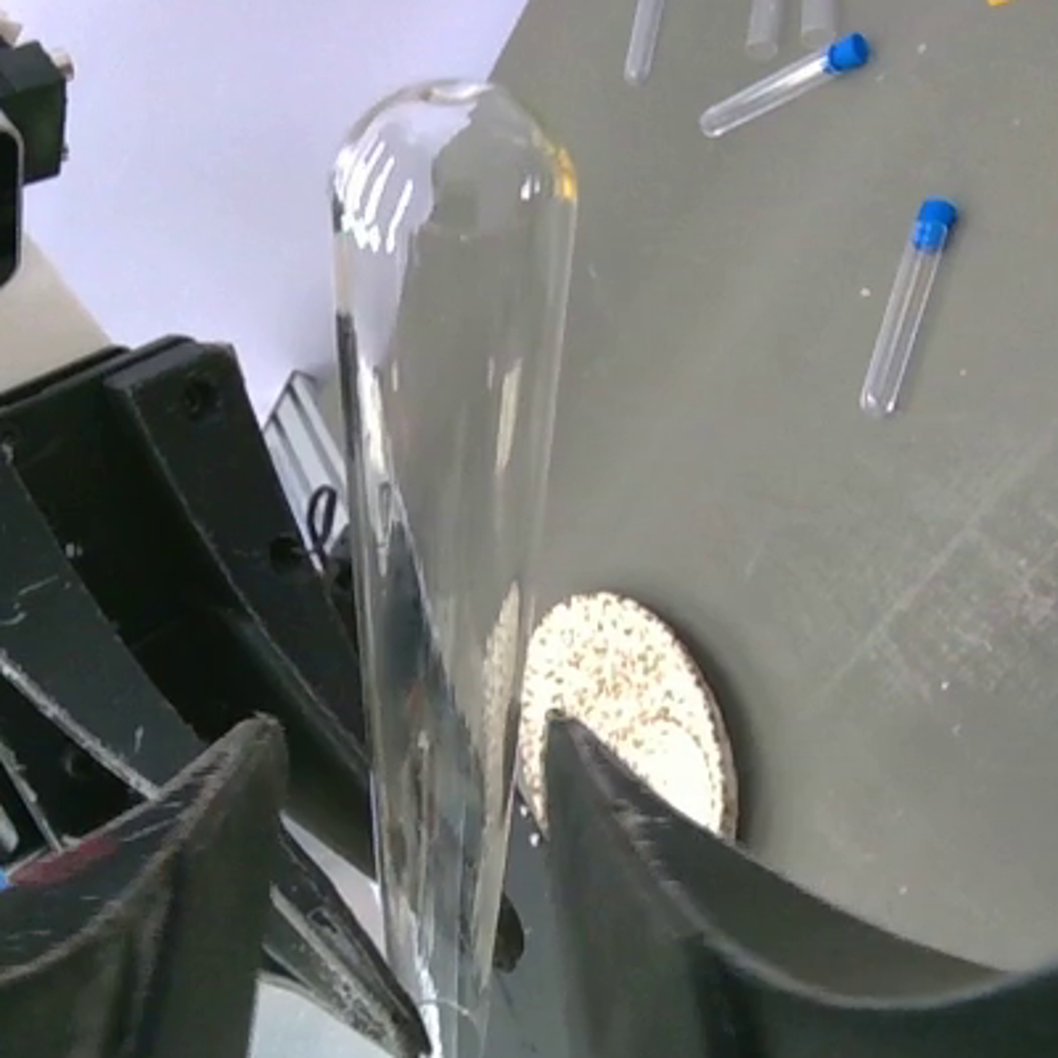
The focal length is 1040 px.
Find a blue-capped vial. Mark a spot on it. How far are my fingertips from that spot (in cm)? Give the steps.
Where the fingertips would meet: at (413, 737), depth ≈ 14.9 cm
Blue-capped vial: at (847, 51), depth ≈ 44.9 cm
Ahead = object depth - fingertip depth = 44.9 - 14.9 = 30.0 cm
Right of the fingertips ≈ 18.3 cm
Down from the fingertips ≈ -25.9 cm
Distance = √(ahead² + right² + down²) = √(30.0² + 18.3² + (-25.9)²) = 43.7 cm
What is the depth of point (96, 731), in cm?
16.7
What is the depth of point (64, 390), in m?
0.181
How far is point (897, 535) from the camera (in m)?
0.392
